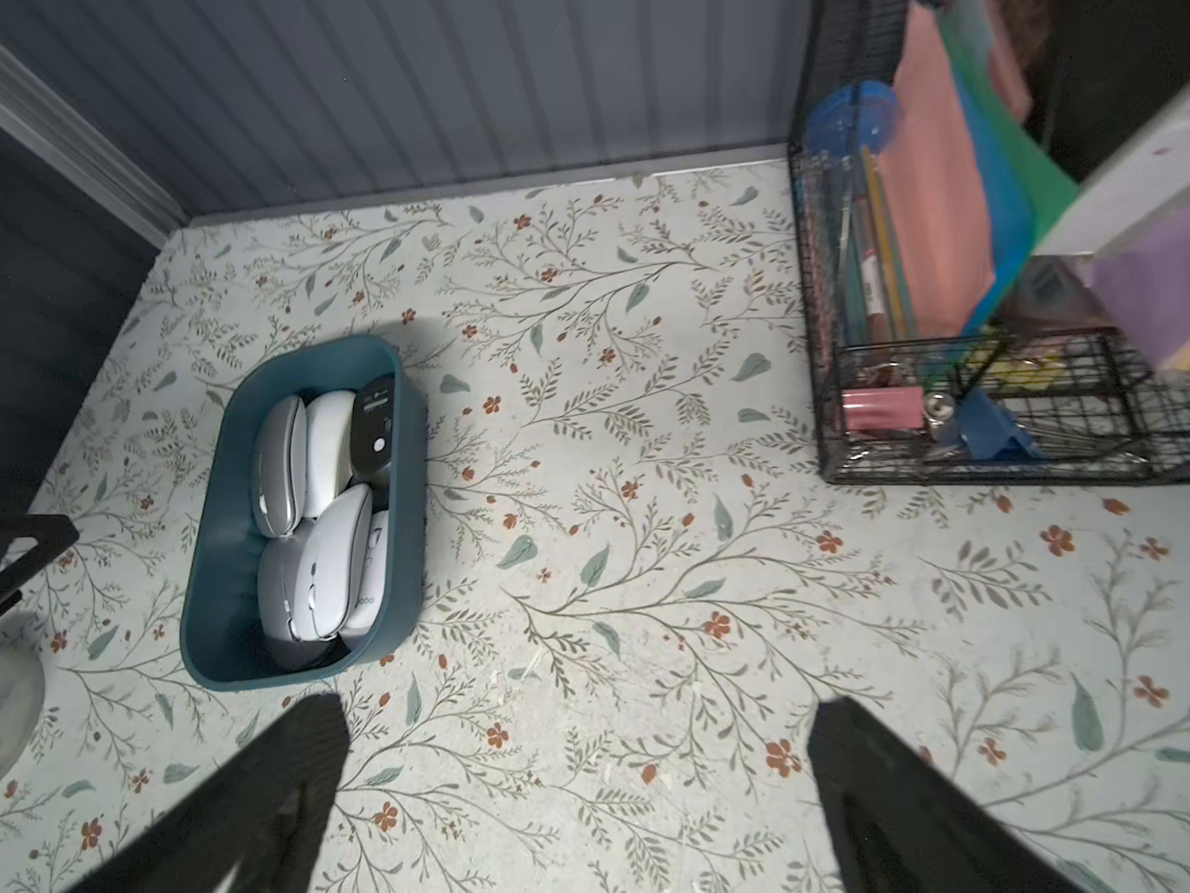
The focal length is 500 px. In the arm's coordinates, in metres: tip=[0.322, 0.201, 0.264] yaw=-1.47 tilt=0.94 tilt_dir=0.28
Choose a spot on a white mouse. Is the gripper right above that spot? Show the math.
White mouse: pixel (333, 556)
Going straight down, the gripper lands at: (683, 709)
Error right in the image ≈ -0.235 m
Error up in the image ≈ 0.090 m
Image right, in the arm's axes = (cos(yaw), sin(yaw)) = (cos(-1.47), sin(-1.47)) = (0.101, -0.995)
Image up, in the arm's axes = (-sin(yaw), cos(yaw)) = (0.995, 0.101)
Move = error right * image right + error up * image up = -0.235 * (0.101, -0.995) + 0.090 * (0.995, 0.101) = (0.066, 0.243) m
New position = tip + move = (0.322, 0.201) + (0.066, 0.243) = (0.388, 0.444) m
Distance to move = sqrt(0.066^2 + 0.243^2) = 0.252 m
Lined up (within 0.02 m)? 0.252 >= 0.02, so no
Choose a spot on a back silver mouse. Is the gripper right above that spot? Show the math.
Back silver mouse: pixel (279, 460)
Going straight down, the gripper lands at: (683, 709)
Error right in the image ≈ -0.302 m
Error up in the image ≈ 0.165 m
Image right, in the arm's axes = (cos(yaw), sin(yaw)) = (cos(-1.47), sin(-1.47)) = (0.101, -0.995)
Image up, in the arm's axes = (-sin(yaw), cos(yaw)) = (0.995, 0.101)
Move = error right * image right + error up * image up = -0.302 * (0.101, -0.995) + 0.165 * (0.995, 0.101) = (0.134, 0.317) m
New position = tip + move = (0.322, 0.201) + (0.134, 0.317) = (0.456, 0.518) m
Distance to move = sqrt(0.134^2 + 0.317^2) = 0.344 m
Lined up (within 0.02 m)? 0.344 >= 0.02, so no
